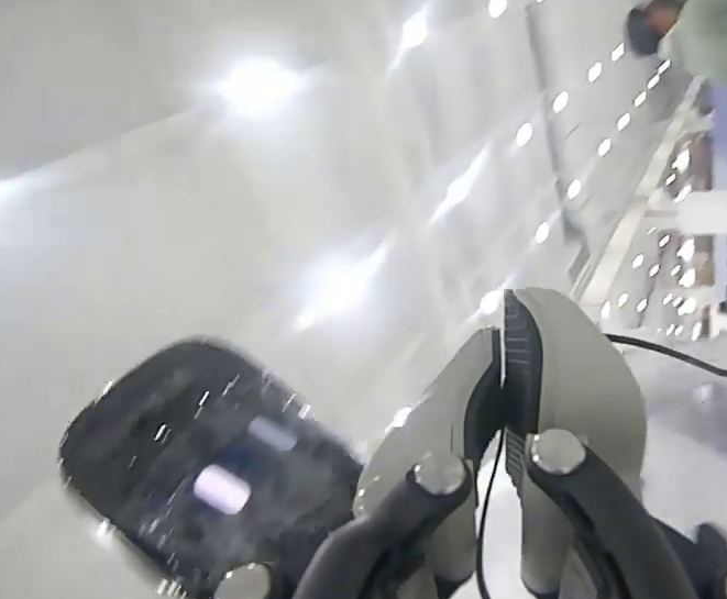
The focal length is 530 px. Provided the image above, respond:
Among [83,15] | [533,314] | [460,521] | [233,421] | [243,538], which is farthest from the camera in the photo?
[83,15]

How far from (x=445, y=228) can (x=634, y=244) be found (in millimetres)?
2529

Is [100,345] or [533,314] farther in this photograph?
[100,345]

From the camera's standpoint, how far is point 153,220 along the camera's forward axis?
3.964 meters

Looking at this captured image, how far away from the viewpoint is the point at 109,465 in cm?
38.8

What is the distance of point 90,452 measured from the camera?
0.390m

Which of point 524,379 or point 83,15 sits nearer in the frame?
point 524,379

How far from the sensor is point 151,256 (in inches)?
156.66

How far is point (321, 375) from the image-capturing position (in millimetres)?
4626

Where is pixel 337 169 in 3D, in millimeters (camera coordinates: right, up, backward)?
(-156, 1083, -4542)

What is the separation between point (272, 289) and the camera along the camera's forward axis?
4.387 metres

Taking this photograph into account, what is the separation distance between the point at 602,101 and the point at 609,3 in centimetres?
115.6

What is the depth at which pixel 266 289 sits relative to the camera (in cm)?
437.4

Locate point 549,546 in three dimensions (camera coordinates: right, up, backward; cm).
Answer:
(3.2, -4.2, -8.4)

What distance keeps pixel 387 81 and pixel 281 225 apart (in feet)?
5.188

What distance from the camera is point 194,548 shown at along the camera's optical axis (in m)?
0.367

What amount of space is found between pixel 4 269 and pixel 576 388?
13.610 feet

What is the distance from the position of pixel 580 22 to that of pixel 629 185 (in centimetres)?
207.7

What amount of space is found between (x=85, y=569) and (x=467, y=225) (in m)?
4.154

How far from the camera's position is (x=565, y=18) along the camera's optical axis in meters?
5.604

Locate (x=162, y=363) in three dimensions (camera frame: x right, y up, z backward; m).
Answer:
(-0.147, -0.048, -0.436)

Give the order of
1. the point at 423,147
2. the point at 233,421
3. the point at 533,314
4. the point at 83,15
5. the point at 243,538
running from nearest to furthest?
the point at 533,314, the point at 243,538, the point at 233,421, the point at 83,15, the point at 423,147
